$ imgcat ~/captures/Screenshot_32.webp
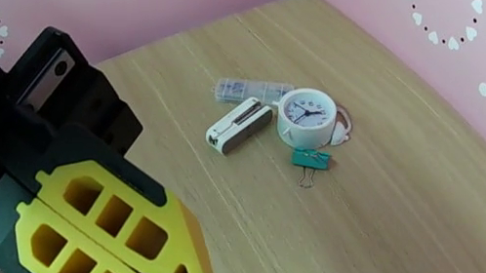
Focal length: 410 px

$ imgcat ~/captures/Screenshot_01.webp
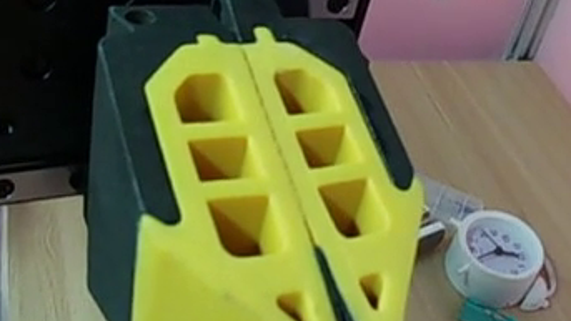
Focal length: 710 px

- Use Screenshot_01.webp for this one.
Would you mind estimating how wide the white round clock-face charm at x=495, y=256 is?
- 3.3 inches.
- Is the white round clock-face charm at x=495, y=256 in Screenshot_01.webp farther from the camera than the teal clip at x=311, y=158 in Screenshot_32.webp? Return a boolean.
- True
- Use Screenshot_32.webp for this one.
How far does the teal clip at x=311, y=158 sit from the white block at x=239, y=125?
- 4.5 inches.
